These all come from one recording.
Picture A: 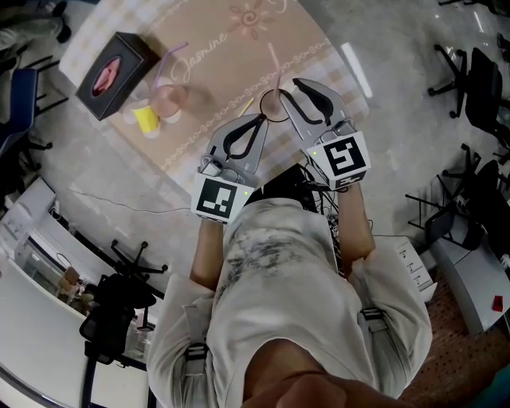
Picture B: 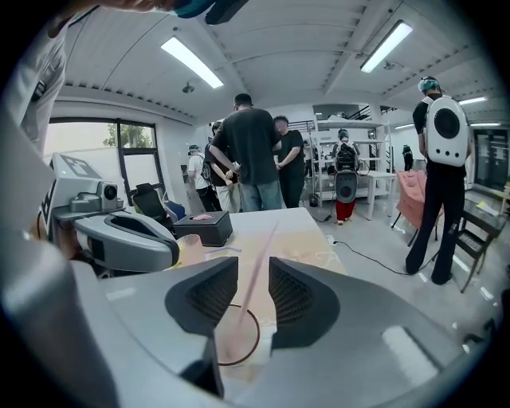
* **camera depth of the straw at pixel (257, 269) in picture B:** 31 centimetres
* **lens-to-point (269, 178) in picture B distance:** 99 centimetres
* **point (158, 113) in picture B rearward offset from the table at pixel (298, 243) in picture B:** 162 centimetres
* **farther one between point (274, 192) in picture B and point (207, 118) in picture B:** point (207, 118) in picture B
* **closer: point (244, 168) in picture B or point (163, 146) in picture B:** point (244, 168) in picture B
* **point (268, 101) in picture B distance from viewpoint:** 274 centimetres
